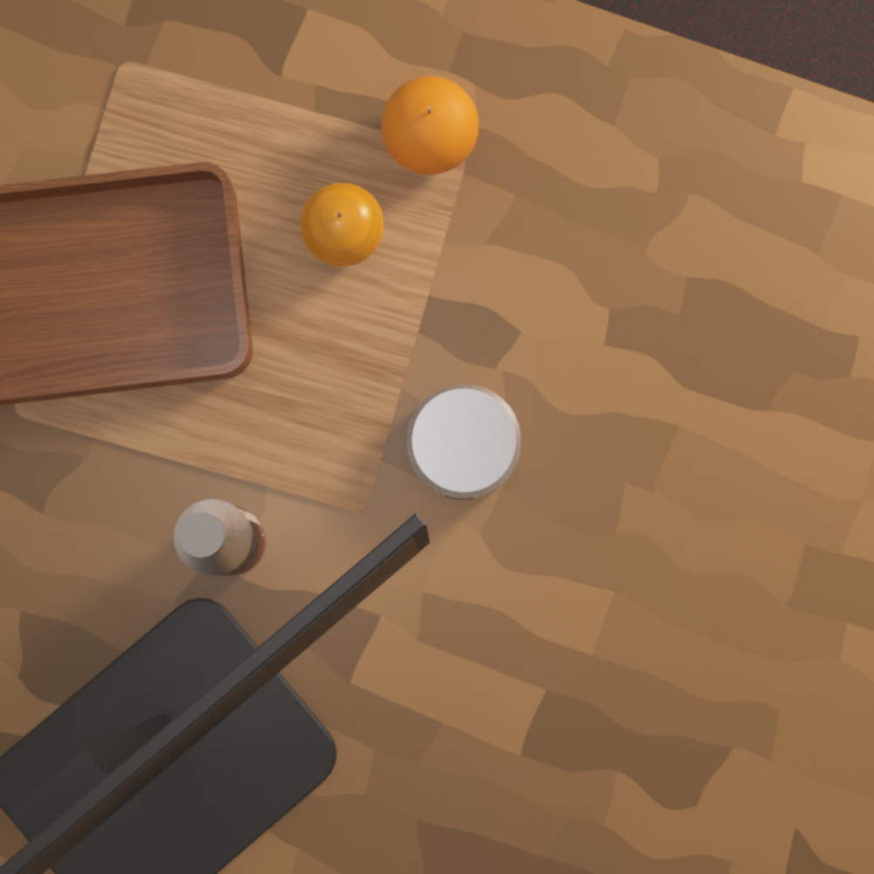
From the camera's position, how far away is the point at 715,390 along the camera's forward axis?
3.974ft

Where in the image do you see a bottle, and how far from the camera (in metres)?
(219, 538), 1.046 metres

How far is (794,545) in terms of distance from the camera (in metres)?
1.200

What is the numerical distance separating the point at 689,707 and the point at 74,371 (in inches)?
20.86

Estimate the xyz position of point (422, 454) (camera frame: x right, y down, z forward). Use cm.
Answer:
(-1.1, 1.3, 117.2)

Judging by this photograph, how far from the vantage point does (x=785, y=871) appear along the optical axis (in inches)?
46.35

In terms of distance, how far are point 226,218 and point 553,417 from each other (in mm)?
289

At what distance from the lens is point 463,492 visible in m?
1.169

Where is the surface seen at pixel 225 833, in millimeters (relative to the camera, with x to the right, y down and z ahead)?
(-156, 293, 1170)

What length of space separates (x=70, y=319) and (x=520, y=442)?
357mm

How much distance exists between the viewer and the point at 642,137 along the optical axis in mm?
1230

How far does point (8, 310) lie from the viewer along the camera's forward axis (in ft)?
3.976

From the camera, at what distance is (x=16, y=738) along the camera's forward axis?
3.894 ft

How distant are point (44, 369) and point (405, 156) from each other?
31.9 centimetres

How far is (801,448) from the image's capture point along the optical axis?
1.207m
